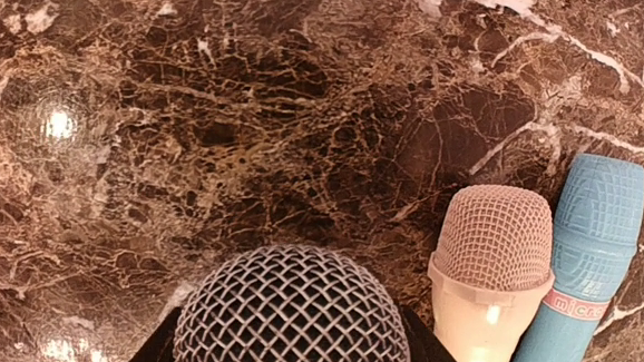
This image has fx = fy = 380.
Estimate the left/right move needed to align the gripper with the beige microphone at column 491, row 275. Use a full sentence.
The TCP must translate sideways to align with the beige microphone at column 491, row 275, by 6.6 cm right.
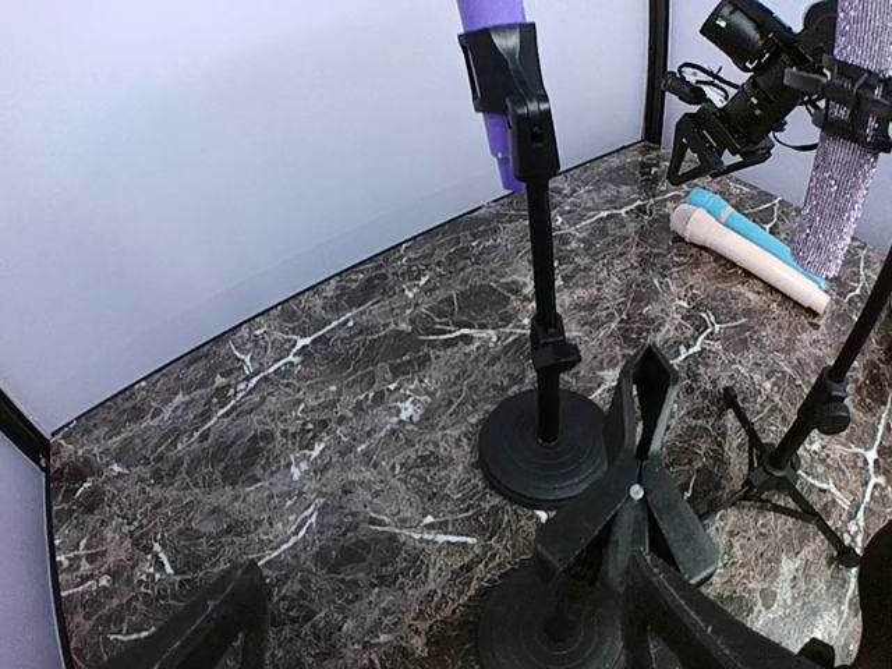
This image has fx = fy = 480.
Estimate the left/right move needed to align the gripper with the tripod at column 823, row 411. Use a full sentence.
The TCP must translate sideways to align with the tripod at column 823, row 411, by 21.0 cm right.
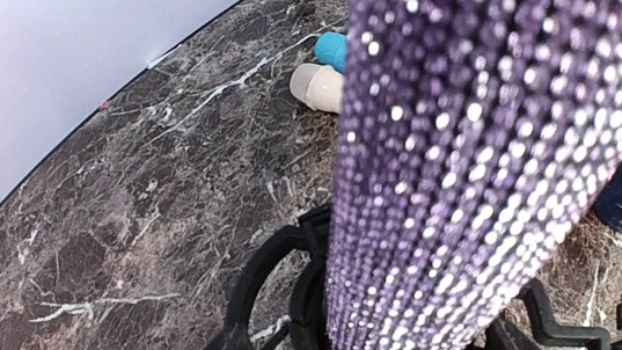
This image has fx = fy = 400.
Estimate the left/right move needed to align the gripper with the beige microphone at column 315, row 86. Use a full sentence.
The TCP must translate sideways to align with the beige microphone at column 315, row 86, by 4.8 cm left.
